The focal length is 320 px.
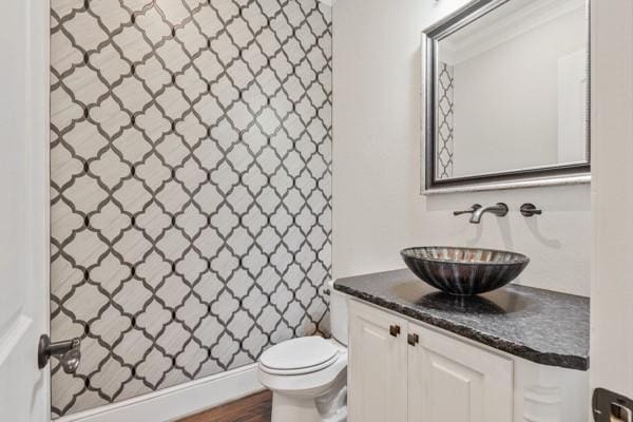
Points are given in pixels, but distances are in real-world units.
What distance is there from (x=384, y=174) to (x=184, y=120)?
47.8 inches

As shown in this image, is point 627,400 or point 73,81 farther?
point 73,81

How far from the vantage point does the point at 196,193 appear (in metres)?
1.86

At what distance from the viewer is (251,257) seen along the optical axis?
6.68ft

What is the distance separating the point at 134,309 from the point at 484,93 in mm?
2044

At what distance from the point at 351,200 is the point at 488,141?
97 cm

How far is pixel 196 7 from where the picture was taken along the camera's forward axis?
184cm

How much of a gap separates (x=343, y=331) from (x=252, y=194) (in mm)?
1034

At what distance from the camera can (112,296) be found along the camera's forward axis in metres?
1.63

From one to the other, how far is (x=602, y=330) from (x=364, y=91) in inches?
75.7

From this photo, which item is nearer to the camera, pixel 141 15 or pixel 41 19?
pixel 41 19

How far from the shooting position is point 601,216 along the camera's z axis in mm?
380

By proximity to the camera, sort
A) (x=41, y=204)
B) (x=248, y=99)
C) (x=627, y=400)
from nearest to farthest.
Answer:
1. (x=627, y=400)
2. (x=41, y=204)
3. (x=248, y=99)

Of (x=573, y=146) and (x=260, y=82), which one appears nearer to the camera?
(x=573, y=146)

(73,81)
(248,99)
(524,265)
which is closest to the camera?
(524,265)

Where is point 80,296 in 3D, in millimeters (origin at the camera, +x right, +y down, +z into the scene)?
(-1159, 423, 1550)

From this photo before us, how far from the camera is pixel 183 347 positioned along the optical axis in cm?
181

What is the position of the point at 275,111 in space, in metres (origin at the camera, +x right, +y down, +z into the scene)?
(-0.28, -0.68, 2.14)

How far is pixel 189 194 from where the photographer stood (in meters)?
1.84

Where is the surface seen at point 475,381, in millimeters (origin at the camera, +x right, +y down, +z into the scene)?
(414, 444, 822)

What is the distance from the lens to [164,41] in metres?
1.76

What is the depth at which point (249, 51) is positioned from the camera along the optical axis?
2.04m

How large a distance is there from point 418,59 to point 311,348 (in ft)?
5.41
